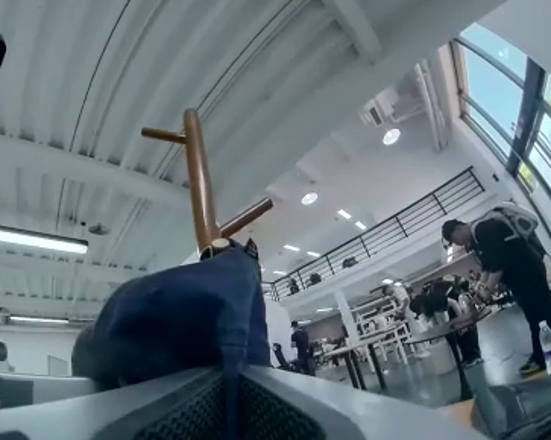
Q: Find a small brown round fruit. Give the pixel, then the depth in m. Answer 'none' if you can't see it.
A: none
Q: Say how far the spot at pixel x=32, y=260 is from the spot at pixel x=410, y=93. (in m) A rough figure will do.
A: roughly 7.8 m
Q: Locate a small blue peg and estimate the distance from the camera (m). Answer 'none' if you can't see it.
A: none
